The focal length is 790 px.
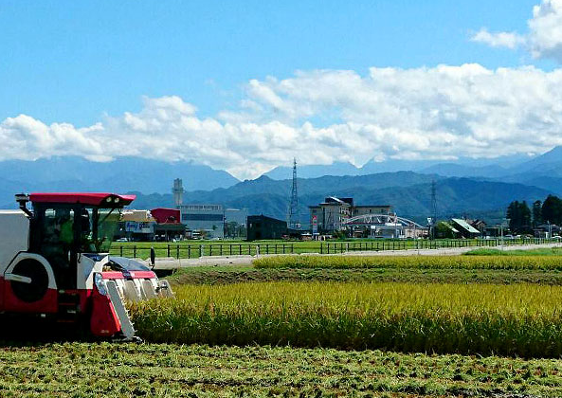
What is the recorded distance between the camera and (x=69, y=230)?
16003 mm

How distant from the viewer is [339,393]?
36.2 feet

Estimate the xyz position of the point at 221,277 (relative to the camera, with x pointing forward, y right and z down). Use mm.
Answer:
(35280, -2663, 3493)

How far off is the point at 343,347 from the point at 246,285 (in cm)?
550

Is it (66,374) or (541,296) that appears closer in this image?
(66,374)

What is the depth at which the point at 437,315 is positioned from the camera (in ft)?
50.0

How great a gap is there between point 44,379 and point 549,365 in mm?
8222

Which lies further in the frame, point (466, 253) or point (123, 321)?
point (466, 253)

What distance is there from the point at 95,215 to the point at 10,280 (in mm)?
2068

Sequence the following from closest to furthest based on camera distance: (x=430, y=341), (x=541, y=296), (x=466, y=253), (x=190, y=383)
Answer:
(x=190, y=383), (x=430, y=341), (x=541, y=296), (x=466, y=253)

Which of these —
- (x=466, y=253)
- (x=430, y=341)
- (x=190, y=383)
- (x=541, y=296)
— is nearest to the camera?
(x=190, y=383)

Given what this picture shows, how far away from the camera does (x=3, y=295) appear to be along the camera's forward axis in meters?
16.0

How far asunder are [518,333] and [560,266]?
96.9 feet

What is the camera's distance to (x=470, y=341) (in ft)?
49.1

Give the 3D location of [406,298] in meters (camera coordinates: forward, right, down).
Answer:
(17.04, 2.72, 2.17)

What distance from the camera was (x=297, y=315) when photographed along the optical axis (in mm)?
15912

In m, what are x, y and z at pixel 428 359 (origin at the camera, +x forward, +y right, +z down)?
(13.75, 2.59, 2.82)

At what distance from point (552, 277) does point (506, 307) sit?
21.6 metres

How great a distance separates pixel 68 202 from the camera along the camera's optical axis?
1606 cm

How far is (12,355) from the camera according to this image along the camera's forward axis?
14.1 metres

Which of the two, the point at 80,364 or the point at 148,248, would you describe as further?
the point at 148,248

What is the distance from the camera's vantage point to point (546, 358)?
47.4ft

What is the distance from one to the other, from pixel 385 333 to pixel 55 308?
21.3ft
